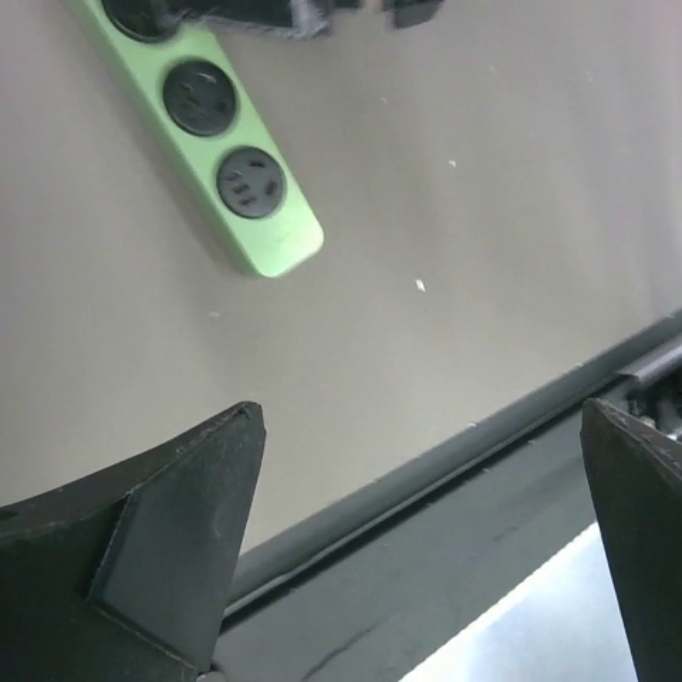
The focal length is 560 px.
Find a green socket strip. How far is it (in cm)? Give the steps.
Pixel: (274, 242)
Endpoints: (165, 144), (245, 92)
Apparent size = sqrt((245 - 165)^2 + (144 - 92)^2) = 95 px
True size ≈ 4.7 cm
Distance from the camera = focal length * true size / apparent size = 560 * 4.7 / 95 = 27.7 cm
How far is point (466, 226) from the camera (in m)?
0.405
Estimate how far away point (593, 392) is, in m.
0.517
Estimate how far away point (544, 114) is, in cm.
43.9
